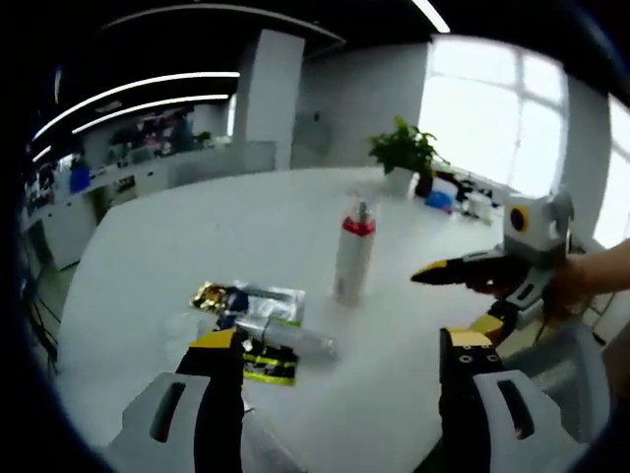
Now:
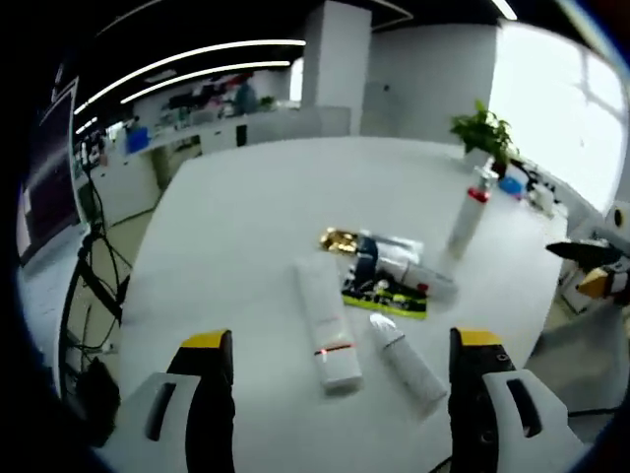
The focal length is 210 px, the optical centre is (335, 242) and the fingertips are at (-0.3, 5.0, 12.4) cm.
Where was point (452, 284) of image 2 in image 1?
[321, 344]
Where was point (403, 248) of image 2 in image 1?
[278, 300]
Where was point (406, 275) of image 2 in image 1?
[264, 337]
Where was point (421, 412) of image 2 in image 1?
out of view
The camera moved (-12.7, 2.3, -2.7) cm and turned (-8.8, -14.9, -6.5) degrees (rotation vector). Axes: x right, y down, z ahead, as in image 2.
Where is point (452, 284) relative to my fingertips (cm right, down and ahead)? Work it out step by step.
In image 1: (321, 344)
Lens distortion: too large to triangulate
Depth by eye ≈ 25.1 cm
Right of the camera ≈ 16.0 cm
Down from the camera ≈ 5.7 cm
From the fingertips = (right, down, depth) - fingertips = (16.0, 5.7, 25.1) - (-0.3, 5.0, 12.4) = (16.3, 0.7, 12.7) cm
Between the fingers? no
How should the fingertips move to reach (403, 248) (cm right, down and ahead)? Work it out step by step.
In image 1: (278, 300)
Lens distortion: too large to triangulate
Depth by eye ≈ 34.9 cm
Right of the camera ≈ 11.7 cm
Down from the camera ≈ 1.1 cm
From the fingertips = (right, down, depth) - fingertips = (11.7, 1.1, 34.9) - (-0.3, 5.0, 12.4) = (12.0, -3.9, 22.5) cm
Between the fingers? no
